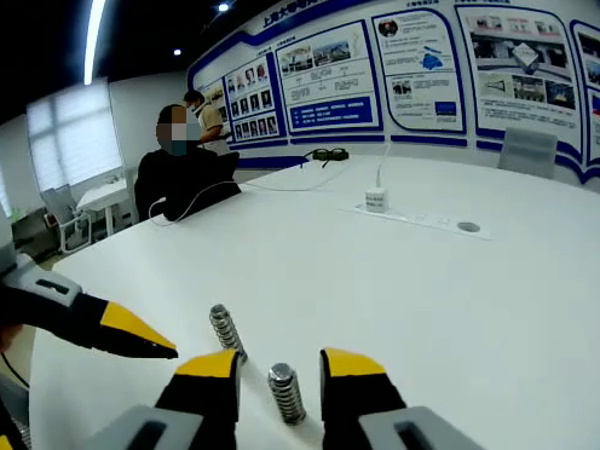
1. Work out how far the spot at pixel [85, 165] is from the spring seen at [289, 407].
473.7 centimeters.
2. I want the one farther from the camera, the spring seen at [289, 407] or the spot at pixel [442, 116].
The spot at pixel [442, 116].
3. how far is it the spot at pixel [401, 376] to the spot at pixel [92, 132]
486.4 centimeters.
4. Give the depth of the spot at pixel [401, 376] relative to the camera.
15.1 centimeters.
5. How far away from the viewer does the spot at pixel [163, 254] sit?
39.6 centimeters.
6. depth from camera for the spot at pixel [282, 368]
11.5 centimeters.
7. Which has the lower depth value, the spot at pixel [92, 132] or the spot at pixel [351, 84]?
The spot at pixel [351, 84].
